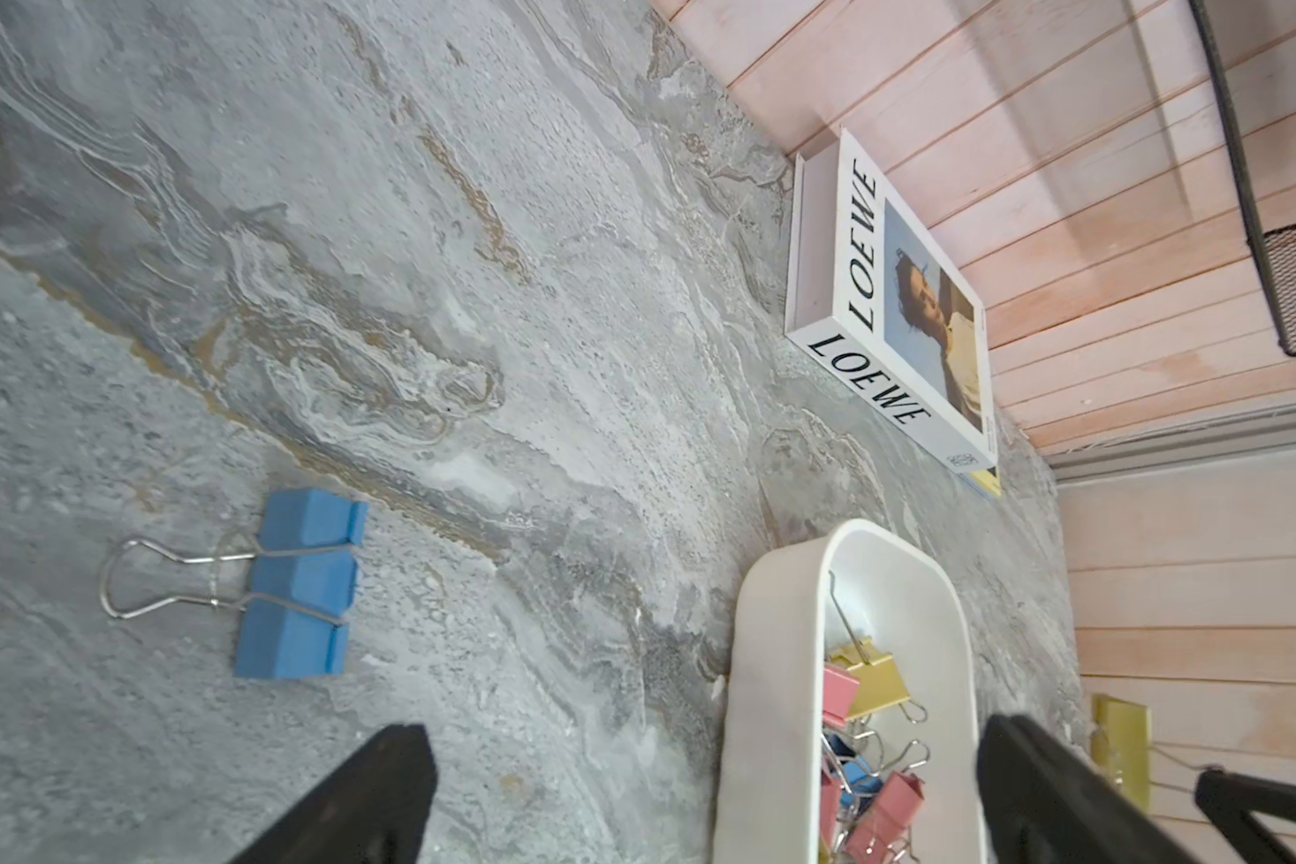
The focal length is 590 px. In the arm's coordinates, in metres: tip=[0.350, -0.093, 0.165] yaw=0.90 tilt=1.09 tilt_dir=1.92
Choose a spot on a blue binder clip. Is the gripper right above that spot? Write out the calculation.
Blue binder clip: at (292, 640)
Going straight down, the gripper lands at: (377, 702)
Gap right in the picture: about -0.031 m
Gap up in the picture: about 0.016 m
Picture right, in the arm's axes = (cos(yaw), sin(yaw)) = (cos(0.90), sin(0.90)) = (0.622, 0.783)
Picture up, in the arm's axes = (-sin(yaw), cos(yaw)) = (-0.783, 0.622)
Move = gap right * picture right + gap up * picture up = -0.031 * (0.622, 0.783) + 0.016 * (-0.783, 0.622) = (-0.032, -0.014) m
Target = tip + move = (0.350, -0.093) + (-0.032, -0.014) = (0.318, -0.107) m
Length of the move = sqrt((-0.032)^2 + (-0.014)^2) = 0.035 m
Lined up (within 0.02 m)? 0.035 >= 0.02, so no
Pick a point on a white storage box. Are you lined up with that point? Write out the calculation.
White storage box: at (893, 584)
Going straight down, the gripper lands at: (377, 702)
Gap right in the picture: about 0.271 m
Gap up in the picture: about 0.052 m
Picture right, in the arm's axes = (cos(yaw), sin(yaw)) = (cos(0.90), sin(0.90)) = (0.622, 0.783)
Picture up, in the arm's axes = (-sin(yaw), cos(yaw)) = (-0.783, 0.622)
Move = gap right * picture right + gap up * picture up = 0.271 * (0.622, 0.783) + 0.052 * (-0.783, 0.622) = (0.128, 0.245) m
Target = tip + move = (0.350, -0.093) + (0.128, 0.245) = (0.478, 0.152) m
Length of the move = sqrt(0.128^2 + 0.245^2) = 0.276 m
Lined up (within 0.02 m)? 0.276 >= 0.02, so no
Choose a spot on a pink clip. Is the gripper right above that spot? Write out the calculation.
Pink clip: at (888, 820)
Going straight down, the gripper lands at: (377, 702)
Gap right in the picture: about 0.262 m
Gap up in the picture: about -0.064 m
Picture right, in the arm's axes = (cos(yaw), sin(yaw)) = (cos(0.90), sin(0.90)) = (0.622, 0.783)
Picture up, in the arm's axes = (-sin(yaw), cos(yaw)) = (-0.783, 0.622)
Move = gap right * picture right + gap up * picture up = 0.262 * (0.622, 0.783) + (-0.064) * (-0.783, 0.622) = (0.213, 0.165) m
Target = tip + move = (0.350, -0.093) + (0.213, 0.165) = (0.563, 0.072) m
Length of the move = sqrt(0.213^2 + 0.165^2) = 0.269 m
Lined up (within 0.02 m)? 0.269 >= 0.02, so no
